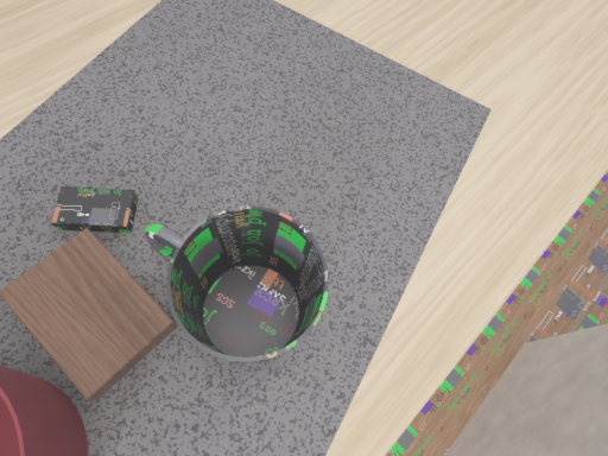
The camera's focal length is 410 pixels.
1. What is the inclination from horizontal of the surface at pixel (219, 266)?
85°
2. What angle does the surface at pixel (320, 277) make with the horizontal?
84°
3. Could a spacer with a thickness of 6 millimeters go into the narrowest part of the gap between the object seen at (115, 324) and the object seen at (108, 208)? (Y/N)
N
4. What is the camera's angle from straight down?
24°
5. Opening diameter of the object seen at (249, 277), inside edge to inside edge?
86 millimeters
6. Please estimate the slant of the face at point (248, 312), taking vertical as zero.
90°
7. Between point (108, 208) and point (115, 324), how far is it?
93 millimeters
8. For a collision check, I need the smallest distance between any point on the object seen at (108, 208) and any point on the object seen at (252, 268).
42 millimeters
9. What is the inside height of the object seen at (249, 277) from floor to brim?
87 millimeters
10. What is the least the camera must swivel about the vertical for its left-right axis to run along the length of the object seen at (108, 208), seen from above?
0°
